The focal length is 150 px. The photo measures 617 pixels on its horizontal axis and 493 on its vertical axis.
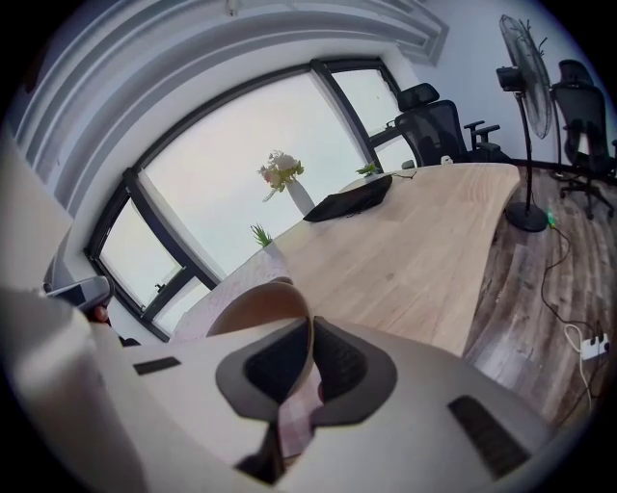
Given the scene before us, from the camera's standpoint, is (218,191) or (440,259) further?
(218,191)

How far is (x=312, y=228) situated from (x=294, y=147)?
2.703ft

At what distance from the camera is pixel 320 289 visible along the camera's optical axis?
0.890ft

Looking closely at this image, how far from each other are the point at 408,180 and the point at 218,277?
52.48 inches

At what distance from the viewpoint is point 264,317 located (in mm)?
142

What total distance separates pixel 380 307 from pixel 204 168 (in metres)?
1.236

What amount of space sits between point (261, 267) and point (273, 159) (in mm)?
450

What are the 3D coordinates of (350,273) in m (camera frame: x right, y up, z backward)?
(0.071, -0.052, -0.261)

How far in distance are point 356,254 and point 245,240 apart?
3.165ft

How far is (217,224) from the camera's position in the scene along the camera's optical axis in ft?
3.119

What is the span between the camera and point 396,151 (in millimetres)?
1269

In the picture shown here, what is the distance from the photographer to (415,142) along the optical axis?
0.890 meters

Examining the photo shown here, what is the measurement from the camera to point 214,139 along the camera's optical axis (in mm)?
780

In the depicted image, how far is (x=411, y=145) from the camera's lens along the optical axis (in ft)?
3.032

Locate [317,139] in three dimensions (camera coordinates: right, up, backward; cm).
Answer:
(4.4, 87.0, -102.4)

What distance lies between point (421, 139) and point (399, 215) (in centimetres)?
116.1

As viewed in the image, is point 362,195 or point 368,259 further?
point 362,195

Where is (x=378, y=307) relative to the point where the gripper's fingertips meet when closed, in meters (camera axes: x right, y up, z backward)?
(0.097, -0.031, -0.072)

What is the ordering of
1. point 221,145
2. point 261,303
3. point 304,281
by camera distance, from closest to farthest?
point 261,303
point 304,281
point 221,145

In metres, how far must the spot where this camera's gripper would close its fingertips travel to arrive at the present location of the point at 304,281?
0.216

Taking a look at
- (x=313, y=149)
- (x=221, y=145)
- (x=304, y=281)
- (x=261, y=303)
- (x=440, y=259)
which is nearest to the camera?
(x=261, y=303)

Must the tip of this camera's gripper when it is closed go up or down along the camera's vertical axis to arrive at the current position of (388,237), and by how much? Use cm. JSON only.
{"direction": "up", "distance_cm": 7.1}

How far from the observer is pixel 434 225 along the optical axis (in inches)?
8.85

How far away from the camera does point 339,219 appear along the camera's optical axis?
0.489 metres

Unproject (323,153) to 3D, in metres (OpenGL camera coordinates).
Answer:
(0.092, 0.759, -1.071)

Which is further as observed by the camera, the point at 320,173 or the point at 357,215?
the point at 320,173

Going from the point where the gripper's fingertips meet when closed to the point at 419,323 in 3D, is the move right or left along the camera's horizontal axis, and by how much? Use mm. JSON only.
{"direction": "right", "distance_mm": 129}
